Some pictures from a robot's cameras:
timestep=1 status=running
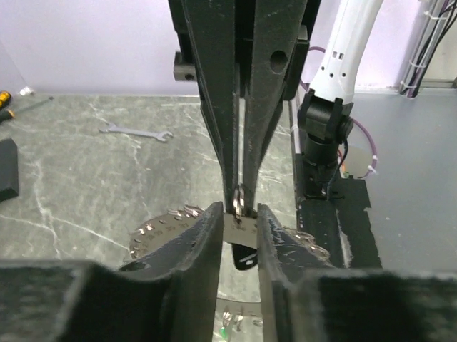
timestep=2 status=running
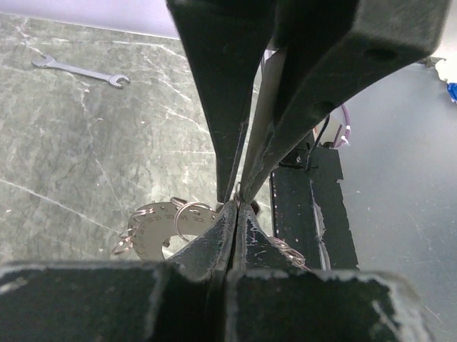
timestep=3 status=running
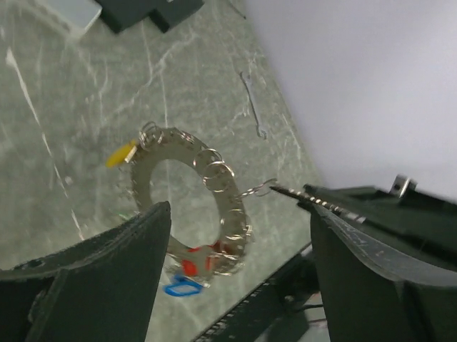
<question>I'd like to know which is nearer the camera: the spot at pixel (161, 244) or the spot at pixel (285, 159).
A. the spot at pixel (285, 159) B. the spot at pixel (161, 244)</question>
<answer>B</answer>
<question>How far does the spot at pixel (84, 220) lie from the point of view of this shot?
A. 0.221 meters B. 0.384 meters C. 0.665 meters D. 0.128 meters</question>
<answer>B</answer>
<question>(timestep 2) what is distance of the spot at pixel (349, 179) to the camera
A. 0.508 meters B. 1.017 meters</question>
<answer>A</answer>
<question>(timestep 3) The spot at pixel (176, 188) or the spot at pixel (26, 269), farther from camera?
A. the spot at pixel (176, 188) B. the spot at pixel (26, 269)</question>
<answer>A</answer>
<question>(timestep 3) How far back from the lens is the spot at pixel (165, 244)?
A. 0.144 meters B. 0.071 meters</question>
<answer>A</answer>
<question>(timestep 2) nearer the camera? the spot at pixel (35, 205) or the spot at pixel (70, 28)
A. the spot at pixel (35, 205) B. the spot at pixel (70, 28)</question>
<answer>A</answer>
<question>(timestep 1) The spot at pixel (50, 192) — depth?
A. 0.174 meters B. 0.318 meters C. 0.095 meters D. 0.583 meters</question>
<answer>D</answer>
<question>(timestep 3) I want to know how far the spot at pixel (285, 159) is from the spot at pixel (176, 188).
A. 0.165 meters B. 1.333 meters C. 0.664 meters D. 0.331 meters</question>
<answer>D</answer>
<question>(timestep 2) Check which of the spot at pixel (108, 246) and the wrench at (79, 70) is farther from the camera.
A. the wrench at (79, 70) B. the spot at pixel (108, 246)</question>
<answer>A</answer>
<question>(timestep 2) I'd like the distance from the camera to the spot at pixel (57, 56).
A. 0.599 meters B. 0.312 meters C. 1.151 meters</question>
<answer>A</answer>
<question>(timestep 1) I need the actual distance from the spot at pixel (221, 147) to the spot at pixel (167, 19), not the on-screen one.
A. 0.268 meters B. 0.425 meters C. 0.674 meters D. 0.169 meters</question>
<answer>C</answer>
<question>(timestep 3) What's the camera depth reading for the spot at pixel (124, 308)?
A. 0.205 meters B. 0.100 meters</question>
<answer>B</answer>
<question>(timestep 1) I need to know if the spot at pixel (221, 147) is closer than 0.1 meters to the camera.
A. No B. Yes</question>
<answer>A</answer>
